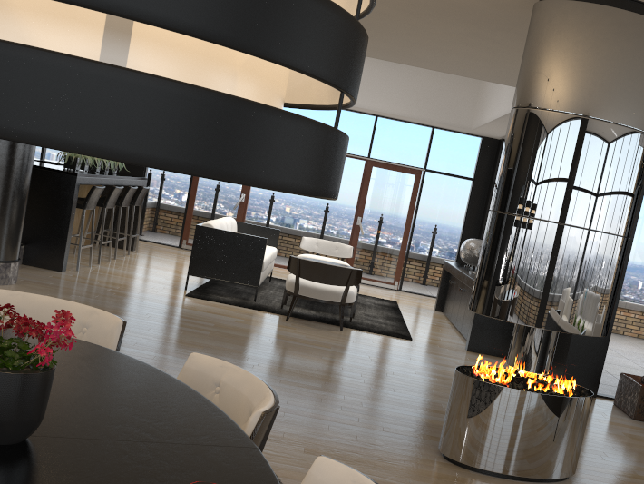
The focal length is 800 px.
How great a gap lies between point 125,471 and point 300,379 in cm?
432

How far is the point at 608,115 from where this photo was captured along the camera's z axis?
171 inches

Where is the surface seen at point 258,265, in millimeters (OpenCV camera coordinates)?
(-715, 268, 9015)

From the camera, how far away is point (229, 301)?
8.75 metres

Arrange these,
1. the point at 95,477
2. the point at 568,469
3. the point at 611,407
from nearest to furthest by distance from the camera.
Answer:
1. the point at 95,477
2. the point at 568,469
3. the point at 611,407

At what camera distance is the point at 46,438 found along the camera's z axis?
1.77 meters

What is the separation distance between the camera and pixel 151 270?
1012 cm

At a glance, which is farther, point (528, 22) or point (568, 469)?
point (528, 22)

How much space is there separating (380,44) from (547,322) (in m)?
3.47

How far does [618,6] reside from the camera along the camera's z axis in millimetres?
4322

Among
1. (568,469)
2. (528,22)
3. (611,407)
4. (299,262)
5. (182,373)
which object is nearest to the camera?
(182,373)

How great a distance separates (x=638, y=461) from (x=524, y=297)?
189 cm

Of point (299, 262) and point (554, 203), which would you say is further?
point (299, 262)

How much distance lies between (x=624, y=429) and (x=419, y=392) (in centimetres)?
170

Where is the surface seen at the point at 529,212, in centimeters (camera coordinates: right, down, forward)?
(115, -16, 441)

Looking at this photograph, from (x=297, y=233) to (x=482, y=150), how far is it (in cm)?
393

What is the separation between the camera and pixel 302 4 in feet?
2.10

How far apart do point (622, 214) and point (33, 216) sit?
6.32 metres

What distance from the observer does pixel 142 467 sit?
171 cm

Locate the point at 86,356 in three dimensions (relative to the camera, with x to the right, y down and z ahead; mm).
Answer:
(-735, 358, 2515)

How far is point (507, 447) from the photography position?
4.46m

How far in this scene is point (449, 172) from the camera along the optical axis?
13092mm

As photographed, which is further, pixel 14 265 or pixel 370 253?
pixel 370 253
